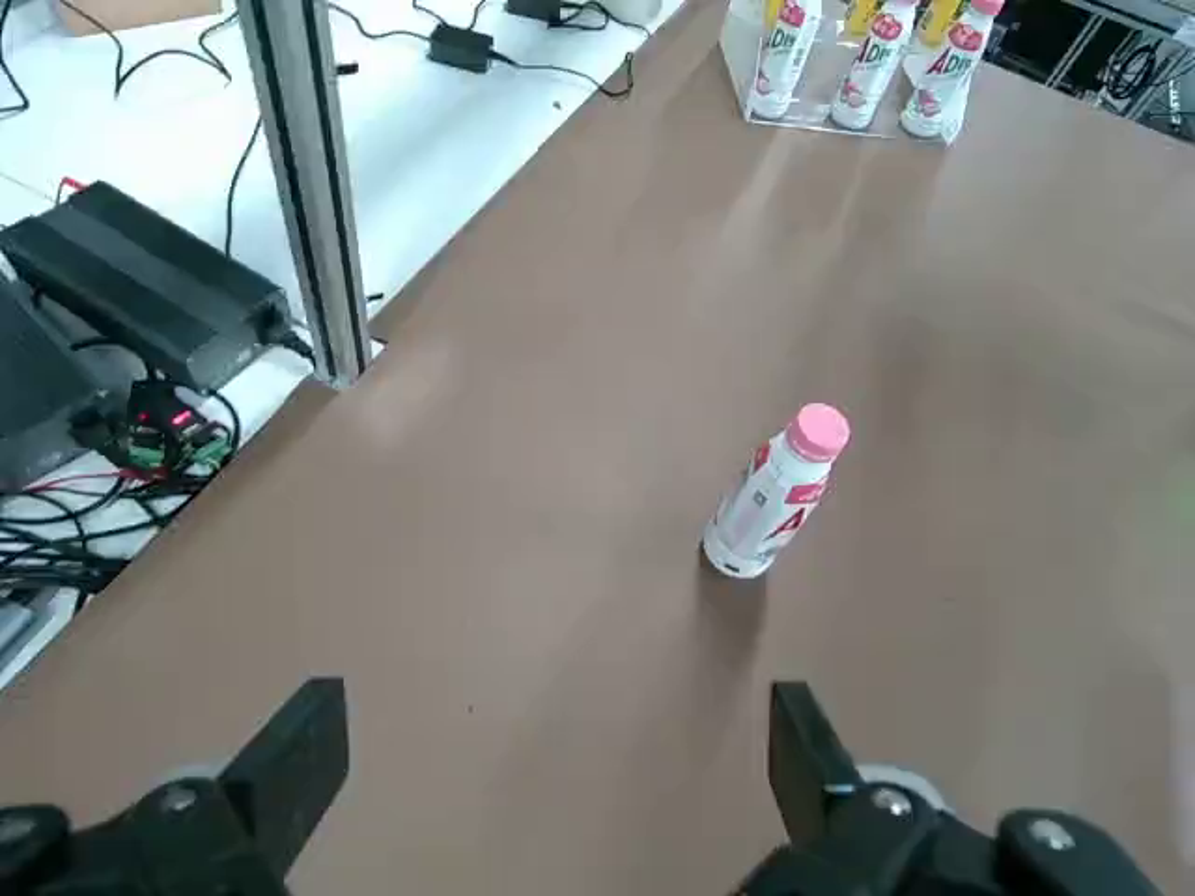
The pink cap at (818,430) has a depth from the camera of 50.7 cm.
Width-wise, the bottle at (760,514) comes in at 5.8 cm.
The estimated distance from the bottle at (760,514) to the pink cap at (818,430) is 9.2 cm.
To grasp the pink cap at (818,430), the gripper must open about 3.7 cm.
The image puts the bottle at (760,514) at a depth of 56.9 cm.
